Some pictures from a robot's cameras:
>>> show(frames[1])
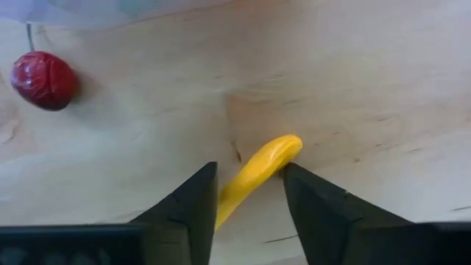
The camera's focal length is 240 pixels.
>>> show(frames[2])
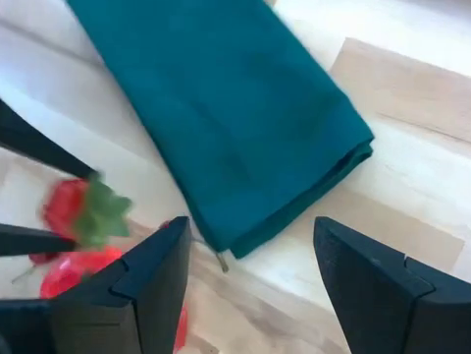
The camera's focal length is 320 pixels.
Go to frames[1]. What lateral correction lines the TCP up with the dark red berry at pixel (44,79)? Left: 8 centimetres.
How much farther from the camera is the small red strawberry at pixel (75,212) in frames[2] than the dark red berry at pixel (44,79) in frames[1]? 6 centimetres.
